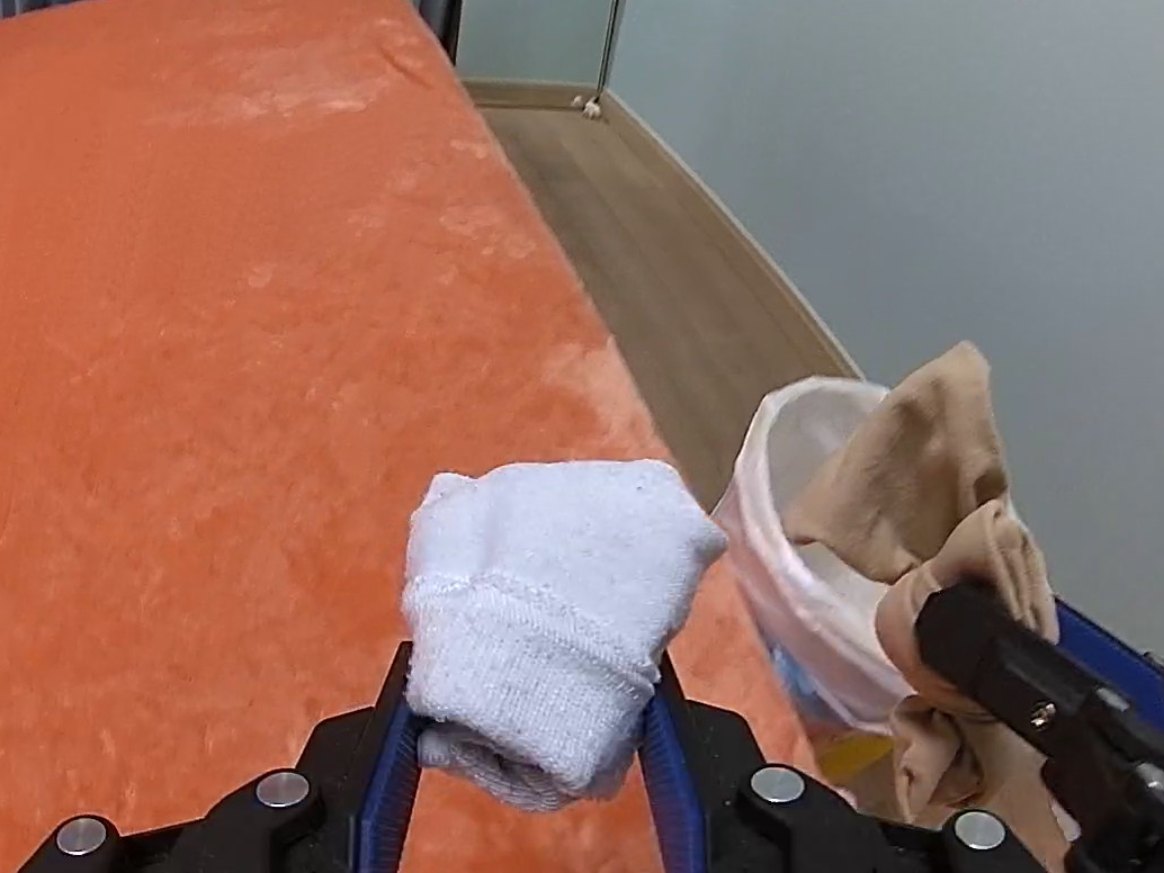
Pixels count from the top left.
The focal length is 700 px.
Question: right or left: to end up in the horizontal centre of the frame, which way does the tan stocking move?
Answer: Left

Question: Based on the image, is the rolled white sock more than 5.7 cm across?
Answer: No

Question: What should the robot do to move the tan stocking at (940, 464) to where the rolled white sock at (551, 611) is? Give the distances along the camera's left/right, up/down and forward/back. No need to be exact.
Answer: Left 9 cm; down 2 cm; back 3 cm

